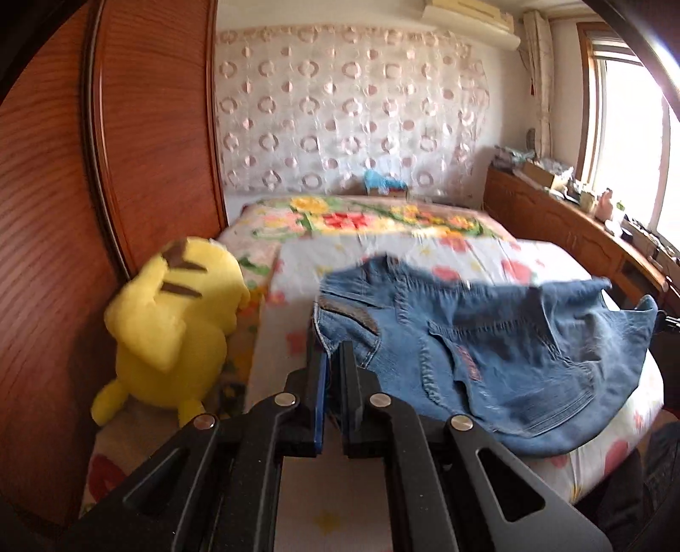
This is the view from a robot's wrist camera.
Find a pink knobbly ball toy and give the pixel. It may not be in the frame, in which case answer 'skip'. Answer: skip
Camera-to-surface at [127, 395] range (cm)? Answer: Maybe 36.2 cm.
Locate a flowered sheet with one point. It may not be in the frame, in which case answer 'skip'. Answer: [382, 243]
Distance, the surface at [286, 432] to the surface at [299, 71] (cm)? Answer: Looks like 205.3 cm.
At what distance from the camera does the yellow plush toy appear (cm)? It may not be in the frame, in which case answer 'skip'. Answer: 33.9 cm or so.
